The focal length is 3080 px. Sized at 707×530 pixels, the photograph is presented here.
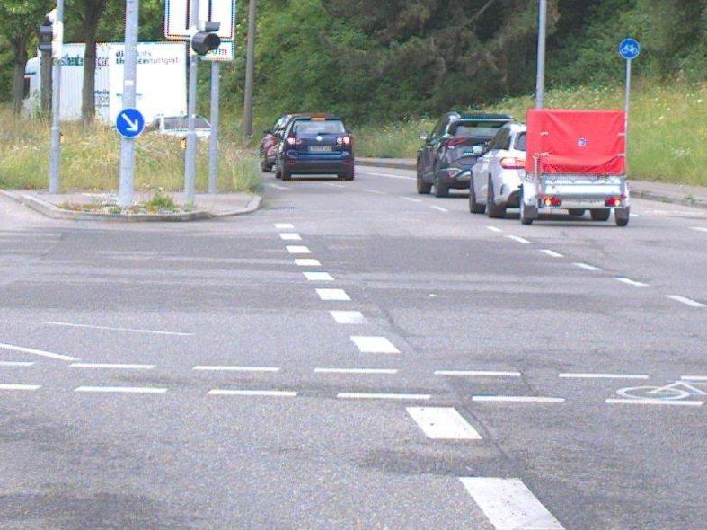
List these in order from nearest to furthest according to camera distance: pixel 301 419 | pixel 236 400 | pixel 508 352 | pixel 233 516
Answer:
pixel 233 516 < pixel 301 419 < pixel 236 400 < pixel 508 352

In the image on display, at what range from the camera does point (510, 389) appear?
1690 centimetres

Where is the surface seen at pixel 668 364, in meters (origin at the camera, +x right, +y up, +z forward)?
(1.94, -0.60, 19.02)

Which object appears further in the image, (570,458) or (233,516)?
(570,458)

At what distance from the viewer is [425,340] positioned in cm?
2087

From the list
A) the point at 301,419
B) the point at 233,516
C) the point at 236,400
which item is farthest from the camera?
the point at 236,400

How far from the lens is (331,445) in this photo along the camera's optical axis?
545 inches

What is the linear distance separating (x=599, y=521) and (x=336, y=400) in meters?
4.68

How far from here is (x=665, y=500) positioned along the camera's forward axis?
1206cm

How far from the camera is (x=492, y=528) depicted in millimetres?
11165

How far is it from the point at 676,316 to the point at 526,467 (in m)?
11.3

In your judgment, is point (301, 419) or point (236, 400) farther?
point (236, 400)

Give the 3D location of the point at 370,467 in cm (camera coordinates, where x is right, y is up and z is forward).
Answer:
(7, -84, 1292)

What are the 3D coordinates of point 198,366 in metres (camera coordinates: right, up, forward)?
(-0.92, -0.59, 18.15)

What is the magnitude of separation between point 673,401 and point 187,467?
4215mm

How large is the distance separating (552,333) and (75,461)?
9.29m

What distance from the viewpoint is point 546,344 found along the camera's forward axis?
2060 centimetres

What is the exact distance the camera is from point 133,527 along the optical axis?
11.0m

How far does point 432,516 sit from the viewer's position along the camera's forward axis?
1149 cm

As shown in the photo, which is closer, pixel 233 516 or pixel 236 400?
pixel 233 516

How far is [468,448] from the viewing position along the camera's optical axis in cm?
1377

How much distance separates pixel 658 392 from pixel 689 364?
7.48 feet

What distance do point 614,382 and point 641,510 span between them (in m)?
5.93
